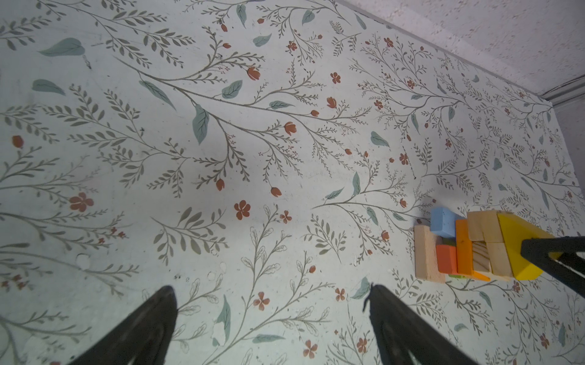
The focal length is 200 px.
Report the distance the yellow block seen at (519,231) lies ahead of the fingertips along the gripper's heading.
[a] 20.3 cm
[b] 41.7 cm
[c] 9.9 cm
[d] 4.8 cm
[c]
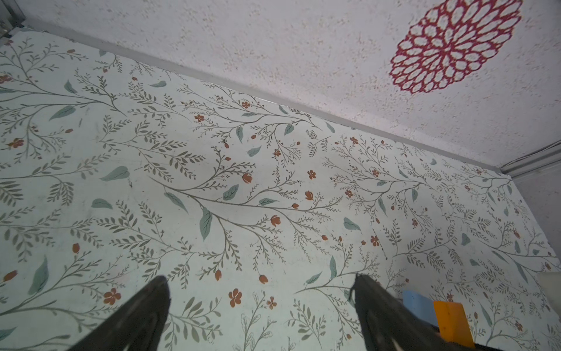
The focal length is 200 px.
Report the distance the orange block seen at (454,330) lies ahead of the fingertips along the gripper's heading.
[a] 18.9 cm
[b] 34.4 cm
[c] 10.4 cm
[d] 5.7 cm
[d]
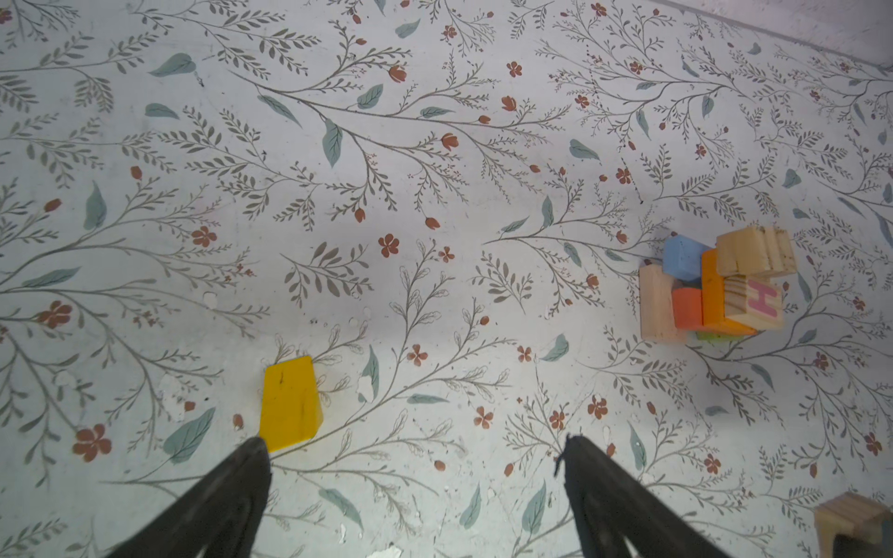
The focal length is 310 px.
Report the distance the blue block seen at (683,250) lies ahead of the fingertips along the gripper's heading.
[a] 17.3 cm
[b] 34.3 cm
[a]
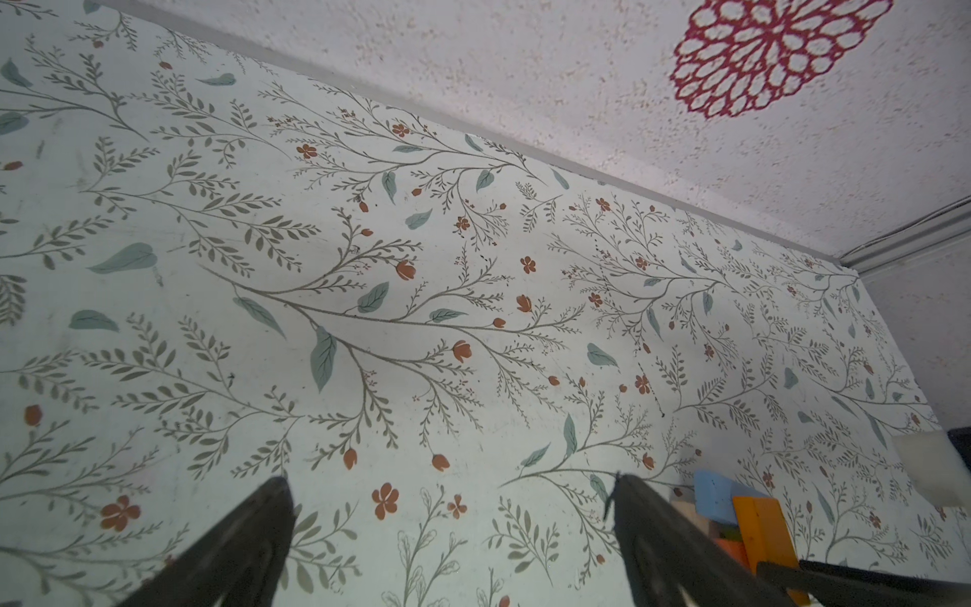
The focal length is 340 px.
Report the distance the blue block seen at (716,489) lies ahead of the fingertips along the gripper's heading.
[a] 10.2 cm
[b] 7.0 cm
[a]
